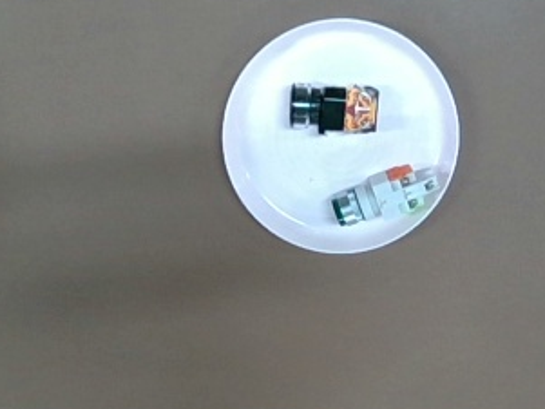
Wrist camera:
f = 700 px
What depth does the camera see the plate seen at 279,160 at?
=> 56.9 centimeters.
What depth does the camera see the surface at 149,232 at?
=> 59.6 centimeters.
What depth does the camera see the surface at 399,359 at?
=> 60.6 centimeters.
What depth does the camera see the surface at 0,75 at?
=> 57.4 centimeters.
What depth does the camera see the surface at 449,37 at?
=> 54.0 centimeters.
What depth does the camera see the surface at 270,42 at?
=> 55.1 centimeters.
